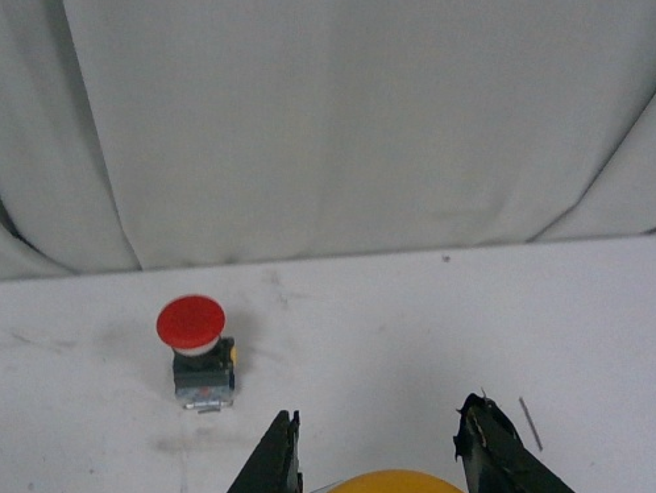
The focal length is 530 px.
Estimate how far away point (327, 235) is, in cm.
40.7
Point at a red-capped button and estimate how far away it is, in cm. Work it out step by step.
Position in the image: (191, 322)
Opposite edges: (157, 323), (224, 323)
Apparent size = 224 - 157 = 67 px
Actual size ≈ 3.8 cm
Distance from the camera = focal length × actual size / apparent size = 530 × 3.8 / 67 = 30.1 cm
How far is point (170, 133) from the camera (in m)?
0.304
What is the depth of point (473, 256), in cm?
44.2
